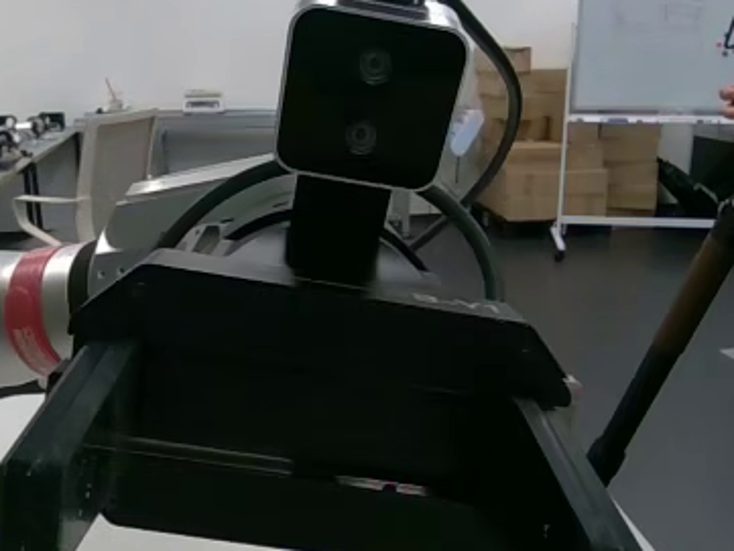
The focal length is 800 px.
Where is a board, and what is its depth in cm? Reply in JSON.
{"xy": [639, 25], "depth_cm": 431.1}
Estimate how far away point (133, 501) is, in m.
0.188
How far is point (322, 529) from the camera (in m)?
0.190
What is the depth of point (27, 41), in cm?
470.7
